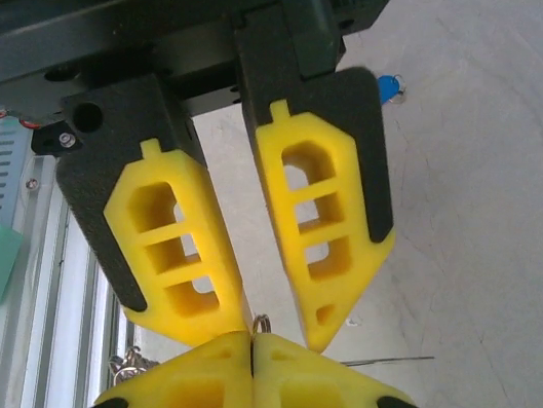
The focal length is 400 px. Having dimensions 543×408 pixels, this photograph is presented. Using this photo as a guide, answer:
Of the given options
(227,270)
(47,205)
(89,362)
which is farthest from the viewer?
(47,205)

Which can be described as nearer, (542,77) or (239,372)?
(239,372)

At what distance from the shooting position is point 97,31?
3.00 inches

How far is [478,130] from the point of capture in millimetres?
366

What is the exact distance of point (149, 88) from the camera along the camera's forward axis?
0.270ft

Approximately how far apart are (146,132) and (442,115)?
0.346 metres

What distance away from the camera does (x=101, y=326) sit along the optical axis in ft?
0.984

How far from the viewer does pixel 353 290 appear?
0.099m

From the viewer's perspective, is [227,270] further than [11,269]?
No

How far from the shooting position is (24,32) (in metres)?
0.074

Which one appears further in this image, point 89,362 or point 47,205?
point 47,205

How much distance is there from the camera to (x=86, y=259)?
31.9cm

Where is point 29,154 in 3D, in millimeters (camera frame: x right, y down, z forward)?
(-222, -45, 354)

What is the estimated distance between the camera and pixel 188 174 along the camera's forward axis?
8.6 cm

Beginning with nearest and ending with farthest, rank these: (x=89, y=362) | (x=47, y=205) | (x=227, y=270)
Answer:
(x=227, y=270), (x=89, y=362), (x=47, y=205)

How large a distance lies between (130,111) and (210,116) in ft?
0.971

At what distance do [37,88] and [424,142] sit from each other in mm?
336

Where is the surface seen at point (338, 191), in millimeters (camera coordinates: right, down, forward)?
(15, -3, 91)

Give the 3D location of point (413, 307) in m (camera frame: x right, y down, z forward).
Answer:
(0.105, 0.077, 0.307)

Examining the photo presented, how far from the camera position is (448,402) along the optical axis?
0.283 m

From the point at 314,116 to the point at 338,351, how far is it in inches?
9.74

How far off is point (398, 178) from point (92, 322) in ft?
0.897
